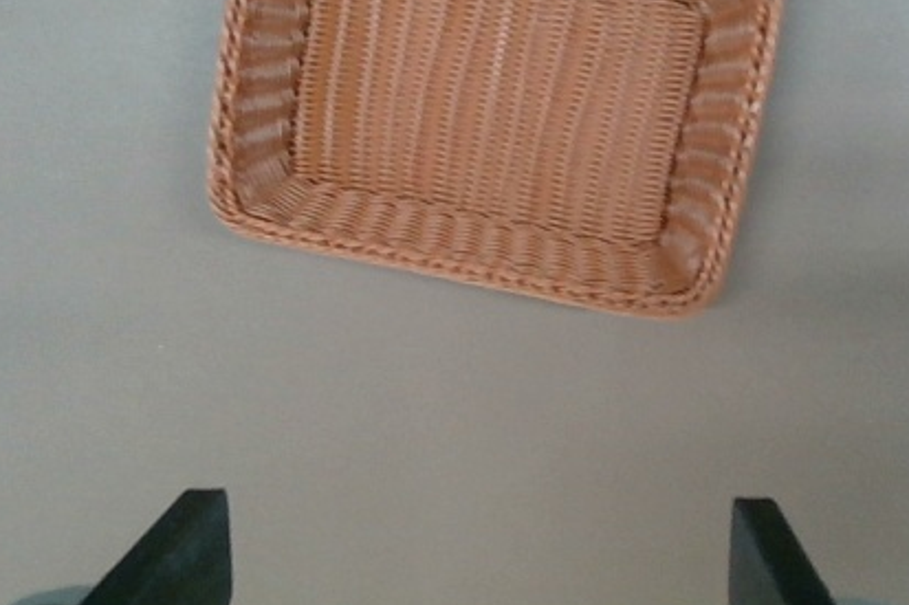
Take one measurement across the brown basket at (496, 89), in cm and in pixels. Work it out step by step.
Physical span ~ 34.4 cm
Edge pixels: (226, 32), (754, 142)
Apparent span = sqrt((754 - 226)**2 + (142 - 32)**2) = 539 px
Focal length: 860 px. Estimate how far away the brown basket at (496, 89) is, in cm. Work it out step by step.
Depth = focal length * physical span / apparent span = 860 * 34.4 / 539 = 54.9 cm
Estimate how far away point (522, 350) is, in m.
0.636
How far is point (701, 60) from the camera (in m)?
0.593
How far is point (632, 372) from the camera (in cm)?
63.7
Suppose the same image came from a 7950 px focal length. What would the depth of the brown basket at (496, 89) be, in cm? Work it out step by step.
Depth = focal length * physical span / apparent span = 7950 * 34.4 / 539 = 507.4 cm
